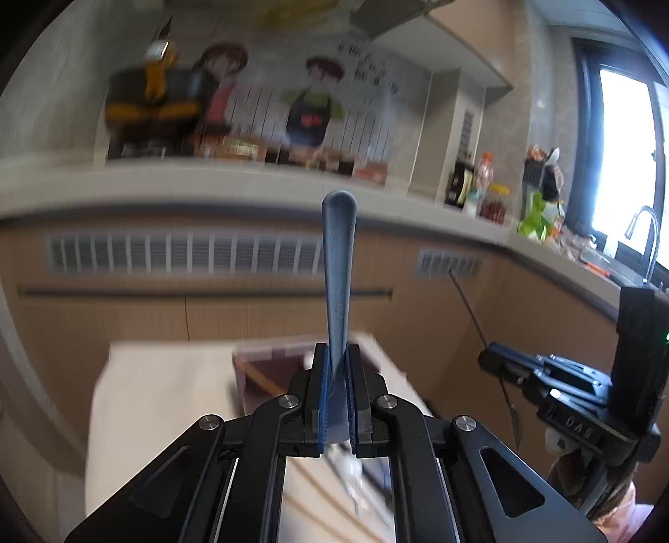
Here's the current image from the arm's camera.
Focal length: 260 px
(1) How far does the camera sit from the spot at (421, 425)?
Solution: 2.4 in
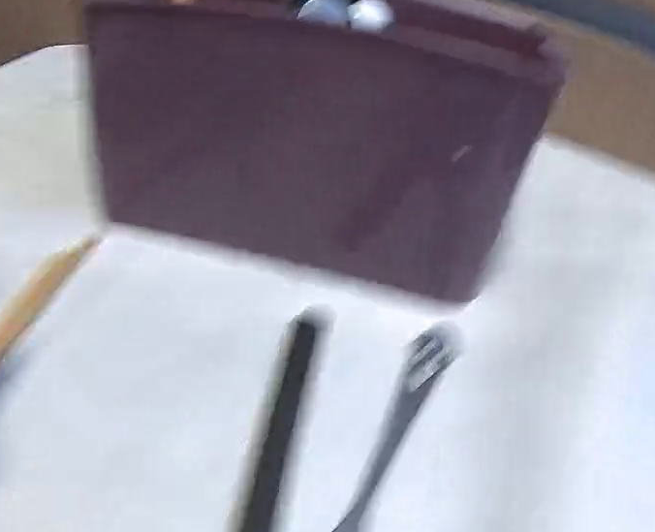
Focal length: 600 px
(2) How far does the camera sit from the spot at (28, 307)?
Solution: 8.6 in
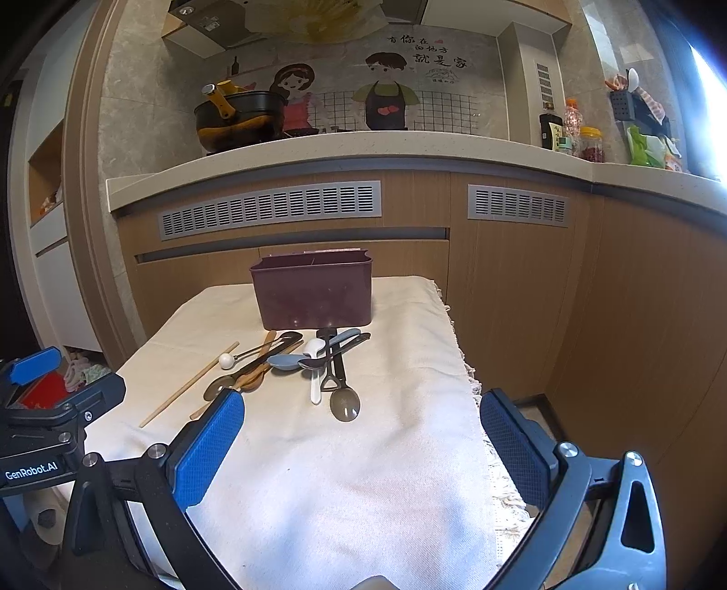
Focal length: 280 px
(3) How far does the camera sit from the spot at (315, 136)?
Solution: 19.2 in
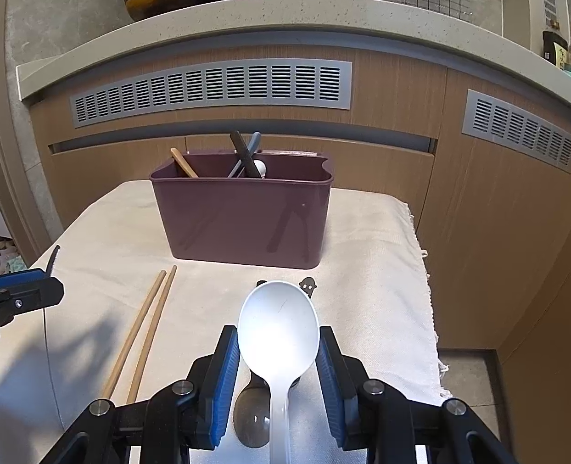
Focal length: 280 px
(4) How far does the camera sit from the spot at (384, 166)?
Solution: 17.7 in
